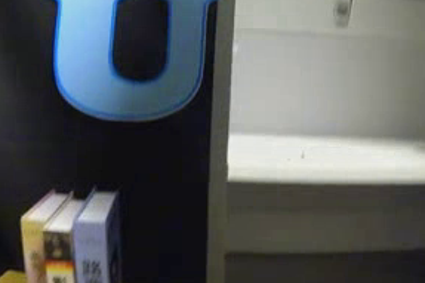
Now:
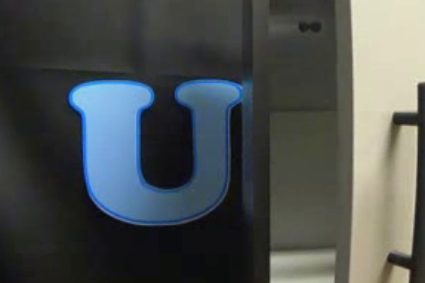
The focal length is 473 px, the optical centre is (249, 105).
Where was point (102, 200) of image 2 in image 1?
[69, 89]
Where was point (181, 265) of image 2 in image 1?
[140, 165]
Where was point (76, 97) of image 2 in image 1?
out of view
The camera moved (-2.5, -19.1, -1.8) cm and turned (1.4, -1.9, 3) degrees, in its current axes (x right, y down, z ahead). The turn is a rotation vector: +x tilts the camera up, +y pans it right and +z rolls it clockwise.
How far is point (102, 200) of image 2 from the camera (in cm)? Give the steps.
In image 1: (69, 89)
Lens distortion: too large to triangulate
Depth ≈ 82.2 cm
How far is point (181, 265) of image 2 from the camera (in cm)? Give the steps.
In image 1: (140, 165)
Lens distortion: too large to triangulate
Depth ≈ 83.9 cm
